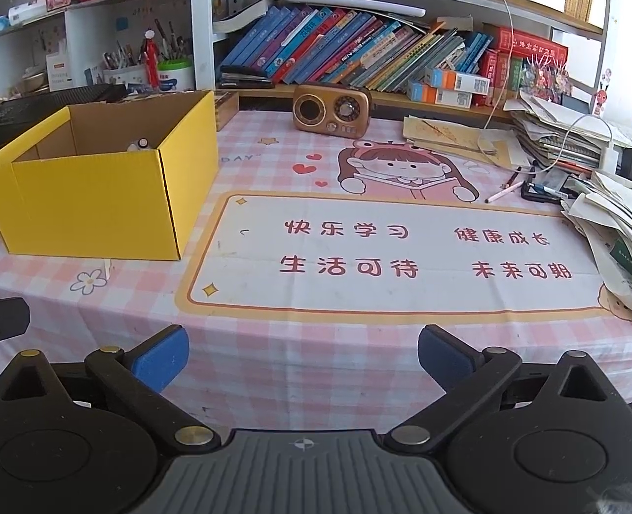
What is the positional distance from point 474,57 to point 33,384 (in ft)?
3.10

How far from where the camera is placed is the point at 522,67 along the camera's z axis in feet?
2.46

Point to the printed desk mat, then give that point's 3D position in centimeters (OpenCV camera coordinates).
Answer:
[394,254], at (8.3, -0.3, 38.0)

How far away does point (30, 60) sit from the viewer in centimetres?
89.1

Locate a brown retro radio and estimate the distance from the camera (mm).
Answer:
(331, 108), 610 mm

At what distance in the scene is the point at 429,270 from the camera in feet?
1.19

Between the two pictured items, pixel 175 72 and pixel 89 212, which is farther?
pixel 175 72

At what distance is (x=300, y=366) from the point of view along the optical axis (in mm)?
303

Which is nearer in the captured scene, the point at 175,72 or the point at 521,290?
the point at 521,290

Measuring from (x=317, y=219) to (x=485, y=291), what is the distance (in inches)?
7.99

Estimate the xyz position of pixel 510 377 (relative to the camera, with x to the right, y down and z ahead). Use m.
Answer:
(0.047, 0.029, 0.076)

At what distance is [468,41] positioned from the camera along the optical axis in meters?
0.72

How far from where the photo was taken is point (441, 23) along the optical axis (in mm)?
676

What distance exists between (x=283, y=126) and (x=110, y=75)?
0.60 meters

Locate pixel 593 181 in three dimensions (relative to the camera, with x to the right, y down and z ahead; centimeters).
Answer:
(52.2, -13.2, 53.5)

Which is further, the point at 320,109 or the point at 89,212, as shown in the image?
the point at 320,109

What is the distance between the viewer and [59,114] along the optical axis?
16.09 inches

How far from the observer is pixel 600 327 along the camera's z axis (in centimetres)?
29.9

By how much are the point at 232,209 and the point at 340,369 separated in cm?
23.4
